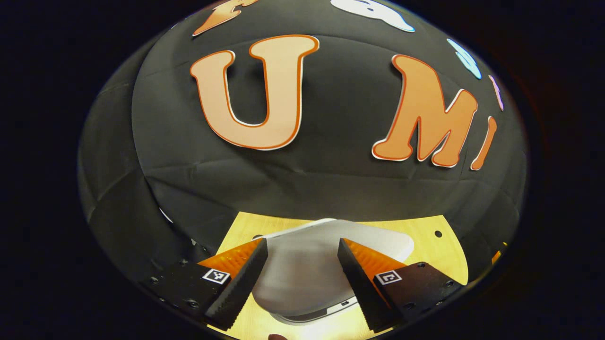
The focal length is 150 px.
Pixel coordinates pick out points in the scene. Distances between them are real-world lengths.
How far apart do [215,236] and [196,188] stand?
0.421 meters

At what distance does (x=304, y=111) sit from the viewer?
30.1 cm

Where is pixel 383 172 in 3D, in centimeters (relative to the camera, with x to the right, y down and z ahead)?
(23.5, -1.2, 40.4)

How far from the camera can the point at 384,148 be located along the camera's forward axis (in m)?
0.343

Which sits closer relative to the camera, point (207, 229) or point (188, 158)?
point (188, 158)

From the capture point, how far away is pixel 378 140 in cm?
33.3

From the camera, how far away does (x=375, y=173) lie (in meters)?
0.407

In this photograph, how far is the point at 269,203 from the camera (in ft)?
1.840

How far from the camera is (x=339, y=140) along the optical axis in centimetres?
34.4

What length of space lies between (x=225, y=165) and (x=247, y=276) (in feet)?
1.361

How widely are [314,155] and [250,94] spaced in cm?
23.3

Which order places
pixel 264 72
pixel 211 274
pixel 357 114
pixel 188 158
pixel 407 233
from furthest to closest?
pixel 407 233 → pixel 188 158 → pixel 357 114 → pixel 264 72 → pixel 211 274

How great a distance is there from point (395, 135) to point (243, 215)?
72.6 cm

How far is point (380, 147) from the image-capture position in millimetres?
342

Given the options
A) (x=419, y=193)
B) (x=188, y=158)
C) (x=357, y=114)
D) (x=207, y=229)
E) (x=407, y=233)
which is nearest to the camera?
(x=357, y=114)

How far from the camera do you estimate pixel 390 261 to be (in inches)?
3.40

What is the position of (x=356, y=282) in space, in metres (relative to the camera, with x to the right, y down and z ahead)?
(0.039, 0.089, 0.081)

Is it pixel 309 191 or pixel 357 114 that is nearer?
pixel 357 114

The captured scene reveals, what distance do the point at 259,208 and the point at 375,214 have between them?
48.6 centimetres

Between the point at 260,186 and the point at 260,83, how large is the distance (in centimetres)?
35.0

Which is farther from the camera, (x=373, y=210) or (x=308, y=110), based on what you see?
(x=373, y=210)

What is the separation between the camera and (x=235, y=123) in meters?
0.332

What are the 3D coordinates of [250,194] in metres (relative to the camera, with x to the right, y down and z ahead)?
(-0.188, 0.074, 0.518)
